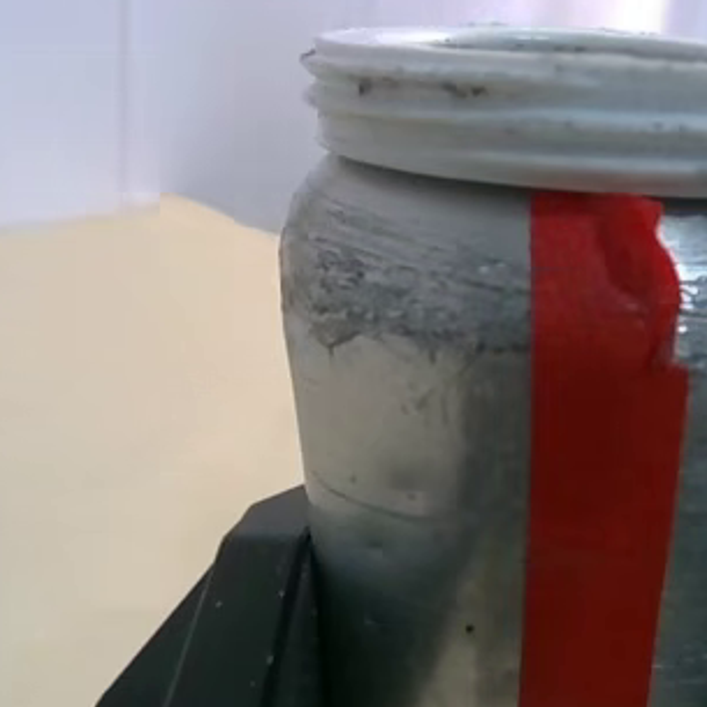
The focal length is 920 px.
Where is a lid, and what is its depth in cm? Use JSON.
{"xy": [506, 105], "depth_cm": 5.7}
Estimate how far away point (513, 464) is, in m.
0.061
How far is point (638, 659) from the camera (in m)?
0.066
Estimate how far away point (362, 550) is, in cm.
7.0
